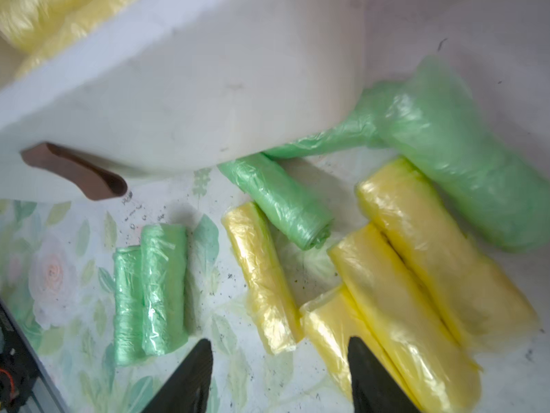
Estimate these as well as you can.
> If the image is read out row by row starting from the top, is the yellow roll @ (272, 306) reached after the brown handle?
yes
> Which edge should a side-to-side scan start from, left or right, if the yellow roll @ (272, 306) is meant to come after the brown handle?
left
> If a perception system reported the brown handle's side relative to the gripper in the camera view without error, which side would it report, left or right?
left
